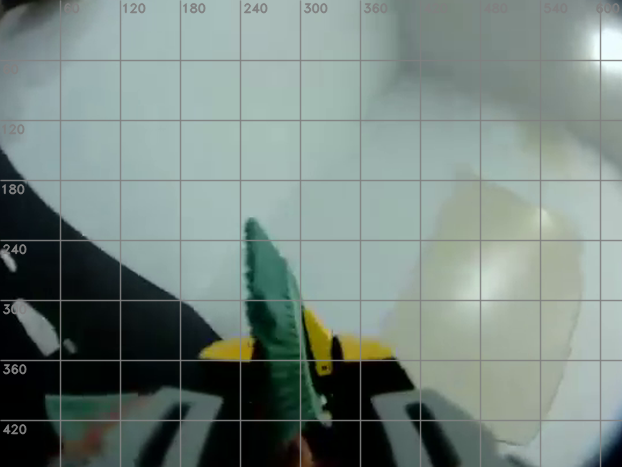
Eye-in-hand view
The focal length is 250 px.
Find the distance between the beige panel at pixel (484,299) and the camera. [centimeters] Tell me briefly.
50.6 centimetres, roughly.
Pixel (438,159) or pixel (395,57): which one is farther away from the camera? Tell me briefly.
Pixel (395,57) is further away.
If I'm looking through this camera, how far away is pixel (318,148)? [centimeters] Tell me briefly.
Pixel (318,148) sits about 90.4 centimetres away.
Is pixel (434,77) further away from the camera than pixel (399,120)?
yes
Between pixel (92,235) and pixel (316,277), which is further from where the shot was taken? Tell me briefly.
Probably pixel (316,277).
